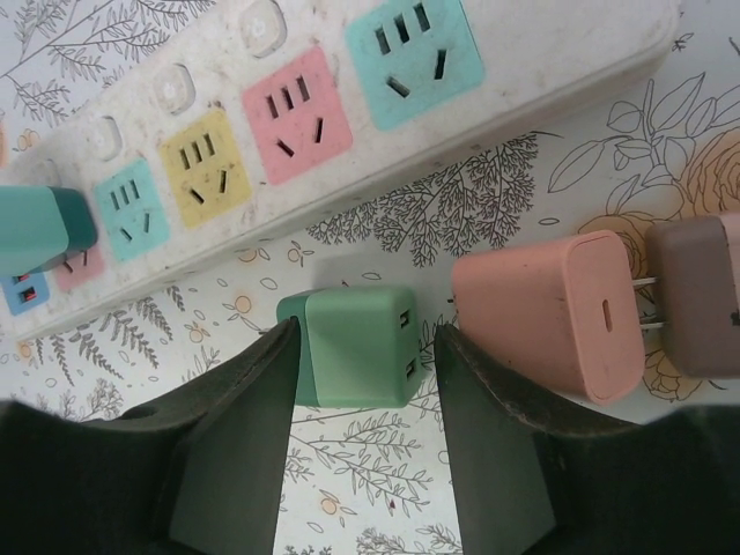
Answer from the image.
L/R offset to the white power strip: 3.0 cm to the left
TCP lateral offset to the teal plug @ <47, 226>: 12.2 cm to the left
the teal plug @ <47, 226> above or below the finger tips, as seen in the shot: above
